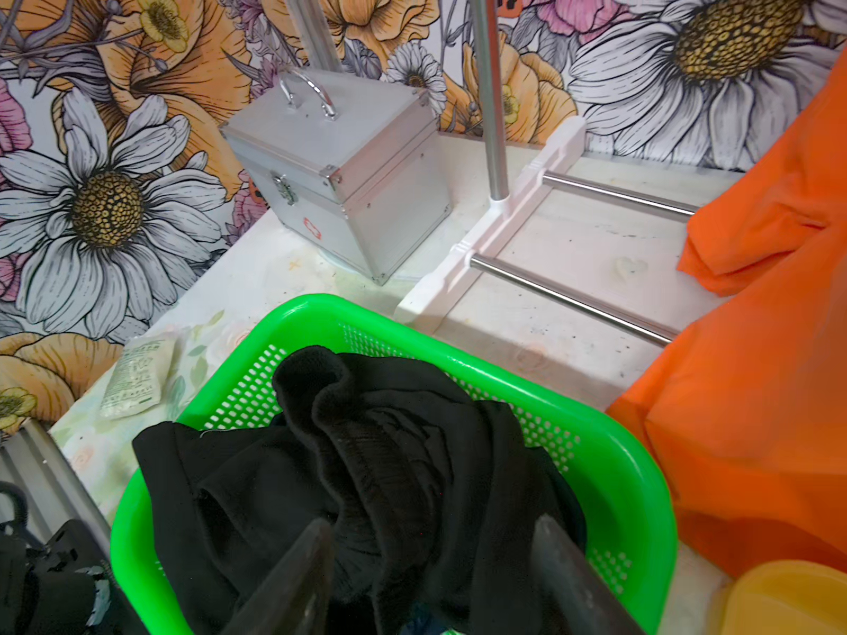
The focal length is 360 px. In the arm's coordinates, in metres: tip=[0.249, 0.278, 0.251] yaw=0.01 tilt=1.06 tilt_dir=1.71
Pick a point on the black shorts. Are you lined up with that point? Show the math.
Black shorts: at (371, 440)
Where the gripper would land, going straight down: (485, 561)
Gap right in the picture: about -0.071 m
Gap up in the picture: about 0.065 m
Picture right, in the arm's axes = (cos(yaw), sin(yaw)) = (cos(0.01), sin(0.01)) = (1.000, 0.010)
Picture up, in the arm's axes = (-sin(yaw), cos(yaw)) = (-0.010, 1.000)
Move = gap right * picture right + gap up * picture up = -0.071 * (1.000, 0.010) + 0.065 * (-0.010, 1.000) = (-0.072, 0.064) m
Goal = tip + move = (0.249, 0.278) + (-0.072, 0.064) = (0.177, 0.342) m
Length of the move = sqrt((-0.072)^2 + 0.064^2) = 0.096 m
Lined up (within 0.02 m)? 0.096 >= 0.02, so no
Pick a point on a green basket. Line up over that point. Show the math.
Green basket: at (641, 494)
Where the gripper would land, going straight down: (485, 561)
Gap right in the picture: about 0.095 m
Gap up in the picture: about 0.033 m
Picture right, in the arm's axes = (cos(yaw), sin(yaw)) = (cos(0.01), sin(0.01)) = (1.000, 0.010)
Picture up, in the arm's axes = (-sin(yaw), cos(yaw)) = (-0.010, 1.000)
Move = gap right * picture right + gap up * picture up = 0.095 * (1.000, 0.010) + 0.033 * (-0.010, 1.000) = (0.095, 0.034) m
Goal = tip + move = (0.249, 0.278) + (0.095, 0.034) = (0.344, 0.312) m
Length of the move = sqrt(0.095^2 + 0.034^2) = 0.101 m
Already lined up (within 0.02 m)? 0.101 >= 0.02, so no
